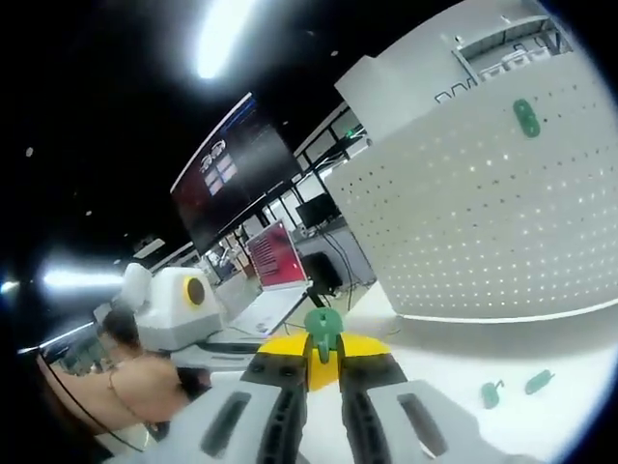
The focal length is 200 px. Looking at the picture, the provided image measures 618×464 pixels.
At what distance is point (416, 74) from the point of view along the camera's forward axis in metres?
1.752

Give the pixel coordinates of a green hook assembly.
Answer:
[322,329]

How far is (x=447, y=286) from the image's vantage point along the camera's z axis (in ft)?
1.023

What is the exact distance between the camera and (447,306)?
331 millimetres

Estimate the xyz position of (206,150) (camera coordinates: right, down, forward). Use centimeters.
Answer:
(-42.7, -32.4, 62.1)

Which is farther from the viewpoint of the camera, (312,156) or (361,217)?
(312,156)

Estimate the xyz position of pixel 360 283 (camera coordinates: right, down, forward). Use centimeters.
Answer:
(52.7, 61.7, 267.3)

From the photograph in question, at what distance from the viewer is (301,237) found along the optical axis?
3.397 m

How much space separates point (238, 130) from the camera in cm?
56.1

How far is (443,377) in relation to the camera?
23.5cm

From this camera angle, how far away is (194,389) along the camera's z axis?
0.312 feet

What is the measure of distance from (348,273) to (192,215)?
225.4 centimetres

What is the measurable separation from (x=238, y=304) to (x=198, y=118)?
365.1 centimetres

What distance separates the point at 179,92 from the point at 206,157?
5.563 feet

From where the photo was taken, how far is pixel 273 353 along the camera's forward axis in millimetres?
76

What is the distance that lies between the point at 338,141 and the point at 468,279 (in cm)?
414.9

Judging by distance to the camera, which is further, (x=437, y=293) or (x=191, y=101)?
(x=191, y=101)

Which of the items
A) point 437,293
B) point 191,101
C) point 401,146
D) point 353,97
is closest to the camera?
point 401,146
